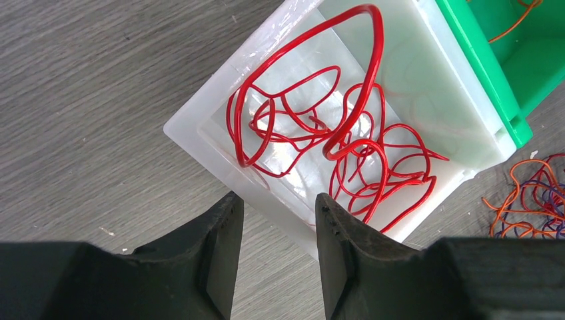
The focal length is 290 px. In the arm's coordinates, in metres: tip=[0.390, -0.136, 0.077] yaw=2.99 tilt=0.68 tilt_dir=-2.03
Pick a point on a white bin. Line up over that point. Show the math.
White bin: at (438, 101)
Where the gripper would land: (277, 196)
Gap right in the image ≈ 0.093 m
Gap up in the image ≈ 0.047 m
Image right, in the arm's axes = (cos(yaw), sin(yaw)) = (cos(2.99), sin(2.99)) = (-0.989, 0.151)
Image up, in the arm's axes = (-sin(yaw), cos(yaw)) = (-0.151, -0.989)
Move = gap right × image right + gap up × image up = 0.093 × (-0.989, 0.151) + 0.047 × (-0.151, -0.989) = (-0.099, -0.032) m
New position = tip + move = (0.390, -0.136) + (-0.099, -0.032) = (0.291, -0.168) m
Distance to move = √((-0.099)² + (-0.032)²) = 0.104 m
Lined up already (within 0.02 m)? 0.104 ≥ 0.02, so no
